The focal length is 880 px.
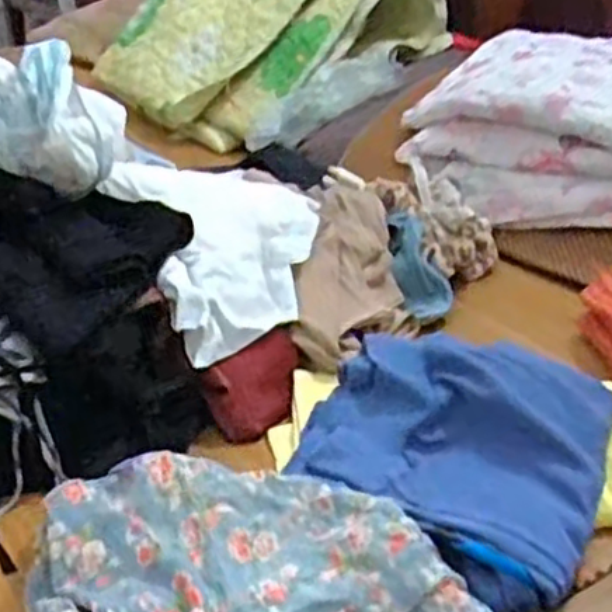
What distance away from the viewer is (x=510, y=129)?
104.3cm

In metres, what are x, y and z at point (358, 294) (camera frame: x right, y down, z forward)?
(0.052, -0.012, 0.876)

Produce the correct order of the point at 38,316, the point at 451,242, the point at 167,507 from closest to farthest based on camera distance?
1. the point at 167,507
2. the point at 38,316
3. the point at 451,242

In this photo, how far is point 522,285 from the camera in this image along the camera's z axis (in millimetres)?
995

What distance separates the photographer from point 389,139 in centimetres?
122.2

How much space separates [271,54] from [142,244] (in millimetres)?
757

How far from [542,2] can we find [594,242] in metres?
0.65

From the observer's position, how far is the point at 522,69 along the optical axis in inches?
42.96

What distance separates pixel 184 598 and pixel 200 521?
0.07m

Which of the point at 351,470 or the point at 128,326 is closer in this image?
the point at 351,470

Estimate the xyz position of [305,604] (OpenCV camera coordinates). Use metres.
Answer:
(0.000, 0.187, 0.550)

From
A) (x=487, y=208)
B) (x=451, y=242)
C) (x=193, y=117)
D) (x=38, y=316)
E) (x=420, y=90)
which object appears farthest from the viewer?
(x=193, y=117)

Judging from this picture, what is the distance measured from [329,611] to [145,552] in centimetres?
12.4

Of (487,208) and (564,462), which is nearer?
(564,462)

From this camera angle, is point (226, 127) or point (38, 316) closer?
point (38, 316)

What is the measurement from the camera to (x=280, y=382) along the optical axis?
782 mm

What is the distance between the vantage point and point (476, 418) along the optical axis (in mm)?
652

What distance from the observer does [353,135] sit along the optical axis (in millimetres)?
1248

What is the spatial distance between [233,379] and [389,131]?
0.60 m

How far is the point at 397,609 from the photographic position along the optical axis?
1.775ft

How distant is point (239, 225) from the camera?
0.83 m

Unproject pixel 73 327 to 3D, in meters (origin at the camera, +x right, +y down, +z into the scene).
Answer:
(-0.183, 0.017, 0.688)

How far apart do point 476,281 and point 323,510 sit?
472mm
